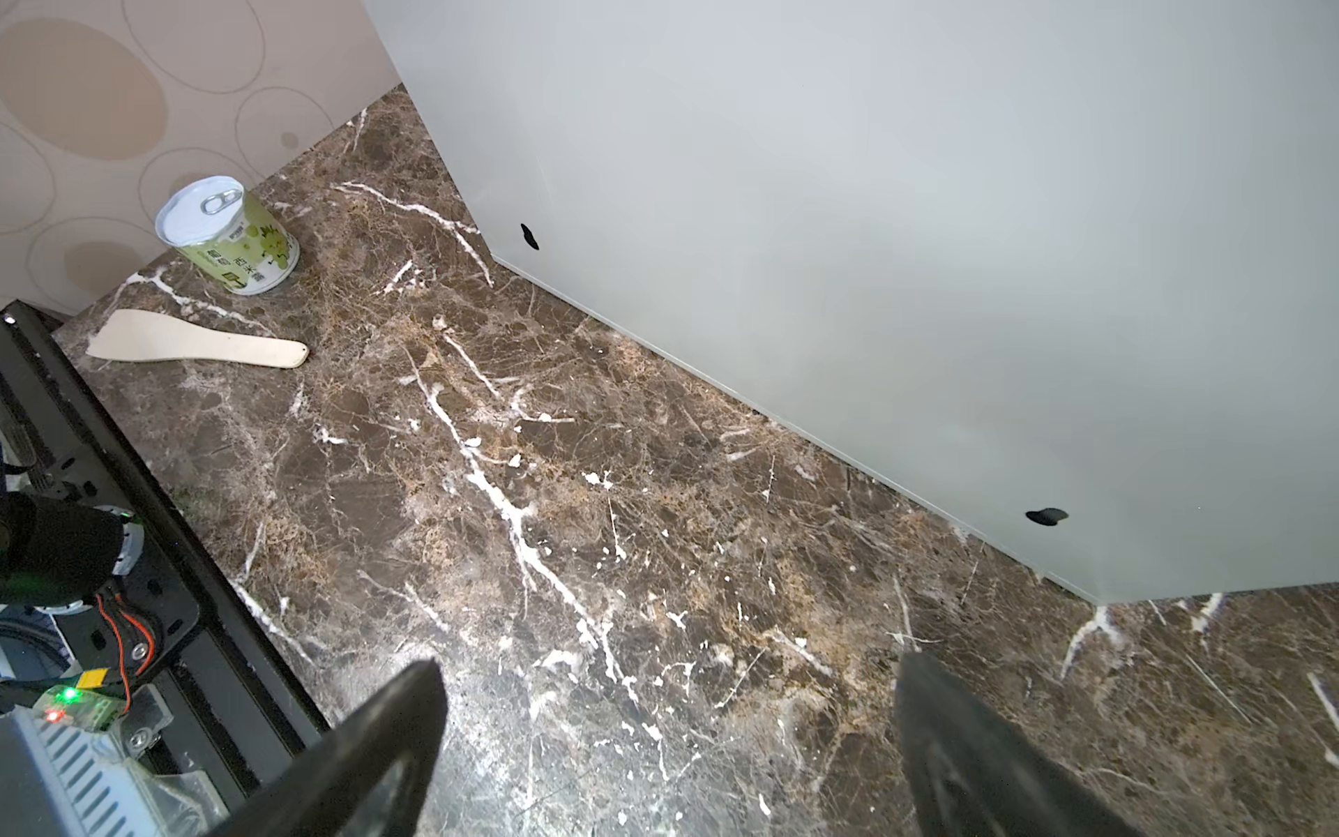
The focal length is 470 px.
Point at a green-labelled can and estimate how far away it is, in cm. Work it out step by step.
Location: (216, 222)
Edge pixels: (203, 270), (257, 199)
Size in pixels = sqrt((257 - 203)**2 + (270 - 199)**2) = 89 px
Real size ~ 7.3 cm
Depth = focal length * real size / size in pixels = 470 * 7.3 / 89 = 38.6 cm
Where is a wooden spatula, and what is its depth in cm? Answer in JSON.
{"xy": [141, 335], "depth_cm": 42.7}
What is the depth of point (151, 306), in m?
0.44
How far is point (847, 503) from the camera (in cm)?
33.6
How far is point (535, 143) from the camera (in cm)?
26.9
